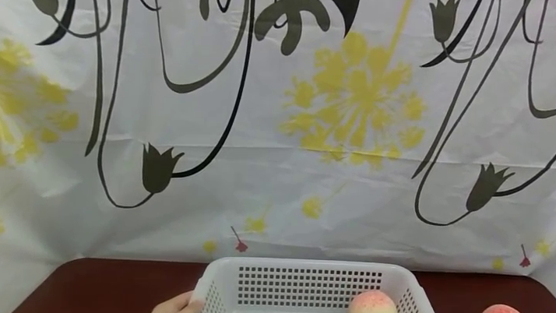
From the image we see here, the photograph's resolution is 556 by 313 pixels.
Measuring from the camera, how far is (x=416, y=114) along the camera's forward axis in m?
0.619

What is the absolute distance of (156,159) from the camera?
25.70 inches

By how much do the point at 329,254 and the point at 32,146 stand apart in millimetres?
552

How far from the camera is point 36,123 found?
61.0 cm

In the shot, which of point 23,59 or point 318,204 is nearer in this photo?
point 23,59

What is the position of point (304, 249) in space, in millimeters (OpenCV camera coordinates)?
(54, 208, 732)

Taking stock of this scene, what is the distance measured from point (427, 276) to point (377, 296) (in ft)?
1.220

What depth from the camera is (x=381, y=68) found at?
23.75 inches

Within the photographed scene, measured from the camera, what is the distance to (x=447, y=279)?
0.854m

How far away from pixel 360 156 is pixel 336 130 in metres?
0.071

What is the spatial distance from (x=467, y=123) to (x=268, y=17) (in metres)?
0.373

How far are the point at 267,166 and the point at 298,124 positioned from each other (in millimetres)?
104

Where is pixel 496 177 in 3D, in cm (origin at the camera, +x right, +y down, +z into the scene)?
(40.1, 4.1, 64.7)

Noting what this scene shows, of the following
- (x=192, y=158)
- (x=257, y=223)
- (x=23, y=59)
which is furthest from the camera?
(x=257, y=223)

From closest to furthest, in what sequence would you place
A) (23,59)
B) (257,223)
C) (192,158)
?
(23,59) → (192,158) → (257,223)

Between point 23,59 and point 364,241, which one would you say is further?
point 364,241

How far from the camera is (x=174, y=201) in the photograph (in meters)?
0.722

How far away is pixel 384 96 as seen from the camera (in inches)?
24.54

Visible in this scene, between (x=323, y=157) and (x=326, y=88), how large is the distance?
0.437ft

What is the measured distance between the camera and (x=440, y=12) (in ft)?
1.862

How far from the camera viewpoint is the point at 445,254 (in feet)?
2.376

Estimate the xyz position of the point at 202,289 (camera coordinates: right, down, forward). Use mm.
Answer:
(-113, 223, 555)
